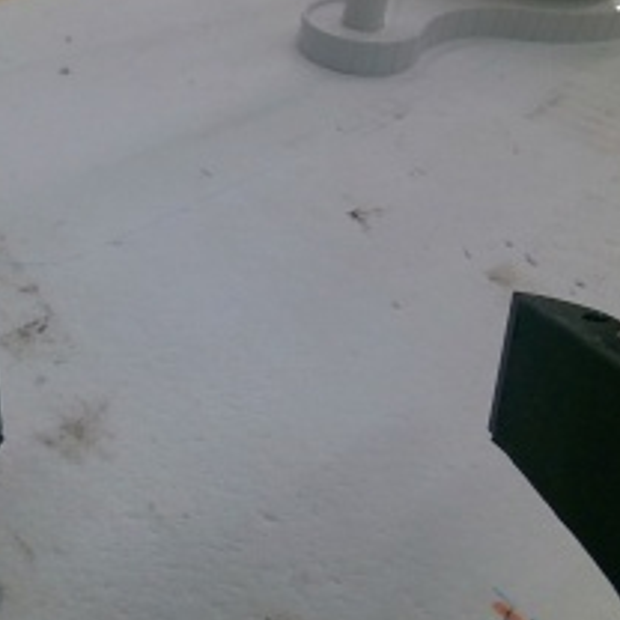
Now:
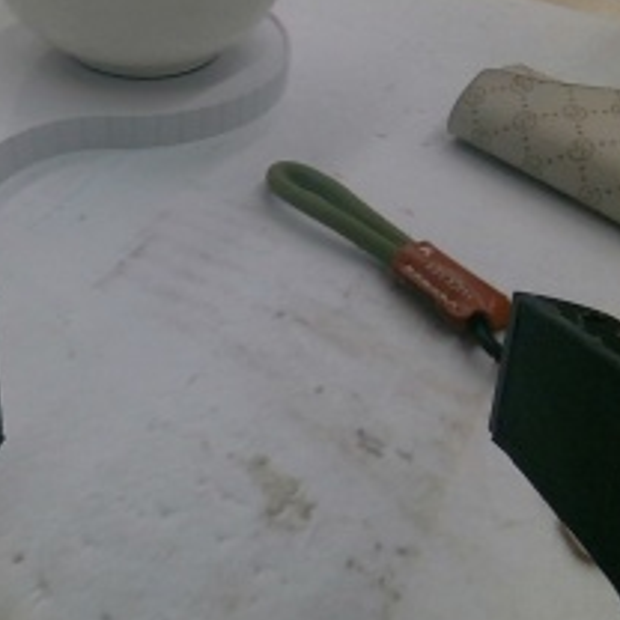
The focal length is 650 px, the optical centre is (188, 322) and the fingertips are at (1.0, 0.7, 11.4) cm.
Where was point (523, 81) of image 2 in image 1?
out of view
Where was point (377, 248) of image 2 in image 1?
out of view
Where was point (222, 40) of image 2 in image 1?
out of view
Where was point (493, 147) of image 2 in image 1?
out of view
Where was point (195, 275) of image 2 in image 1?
[603, 123]
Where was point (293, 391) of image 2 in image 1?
out of view
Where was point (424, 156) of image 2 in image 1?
out of view
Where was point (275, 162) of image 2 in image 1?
out of view
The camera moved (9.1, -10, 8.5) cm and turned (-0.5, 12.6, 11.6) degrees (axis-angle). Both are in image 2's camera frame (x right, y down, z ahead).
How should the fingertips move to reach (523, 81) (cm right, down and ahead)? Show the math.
In image 1: out of view, so can't triangulate
Estimated depth ≈ 26.6 cm
Right of the camera ≈ 13.9 cm
Down from the camera ≈ -9.9 cm
Offset = (right, down, depth) - fingertips = (13.9, -9.9, 26.6) - (1.0, 0.7, 11.4) = (12.9, -10.6, 15.2) cm
Between the fingers? no
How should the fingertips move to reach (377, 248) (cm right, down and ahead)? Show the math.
In image 1: out of view, so can't triangulate
Estimated depth ≈ 22.2 cm
Right of the camera = (x - centre x) × depth / focal length = (377 - 188) × 22.2 / 650 = 6.5 cm
Down from the camera = (y - centre y) × depth / focal length = (248 - 322) × 22.2 / 650 = -2.5 cm
Offset = (right, down, depth) - fingertips = (6.5, -2.5, 22.2) - (1.0, 0.7, 11.4) = (5.5, -3.2, 10.8) cm
Between the fingers? no
